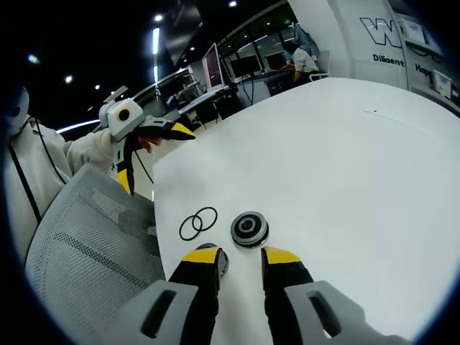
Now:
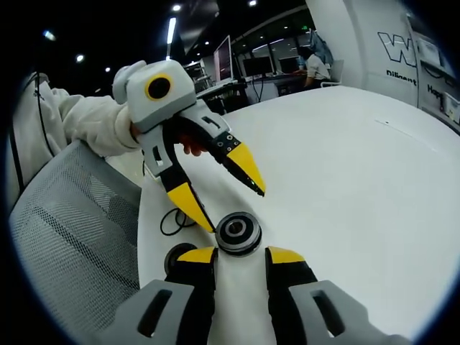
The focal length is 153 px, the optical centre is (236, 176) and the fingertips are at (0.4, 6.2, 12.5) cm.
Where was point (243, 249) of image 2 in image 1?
[254, 242]
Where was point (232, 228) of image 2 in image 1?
[244, 225]
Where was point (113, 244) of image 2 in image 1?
[137, 256]
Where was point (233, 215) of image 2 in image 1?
[244, 214]
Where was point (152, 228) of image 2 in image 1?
[172, 236]
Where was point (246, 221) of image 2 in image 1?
[255, 219]
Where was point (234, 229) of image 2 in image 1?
[246, 226]
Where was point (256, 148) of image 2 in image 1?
[253, 151]
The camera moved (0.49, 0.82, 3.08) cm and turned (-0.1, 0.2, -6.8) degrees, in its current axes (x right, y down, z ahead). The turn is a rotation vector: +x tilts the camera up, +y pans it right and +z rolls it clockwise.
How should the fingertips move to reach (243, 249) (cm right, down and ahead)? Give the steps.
Match in image 1: (254, 242)
Lens distortion: small
Without the rotation = (254, 242) rotated by (0.1, -0.2, 6.8) degrees = (246, 243)
Disparity in y = 243 - 249 = -6 px, too small to triangulate
Estimated depth ~ 11.9 cm
Right of the camera ~ 0.6 cm
Down from the camera ~ 6.2 cm
Offset = (right, down, depth) - fingertips = (0.6, 6.2, 11.9) - (0.4, 6.2, 12.5) = (0.2, 0.0, -0.6) cm
Between the fingers? yes
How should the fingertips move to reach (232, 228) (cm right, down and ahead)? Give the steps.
Match in image 1: (244, 225)
Lens distortion: small
Without the rotation = (244, 225) rotated by (0.1, -0.2, 6.8) degrees = (238, 225)
Disparity in x = 238 - 232 = 6 px, too small to triangulate
Estimated depth ~ 13.3 cm
Right of the camera ~ -0.4 cm
Down from the camera ~ 4.7 cm
Offset = (right, down, depth) - fingertips = (-0.4, 4.7, 13.3) - (0.4, 6.2, 12.5) = (-0.8, -1.5, 0.8) cm
Between the fingers? maybe
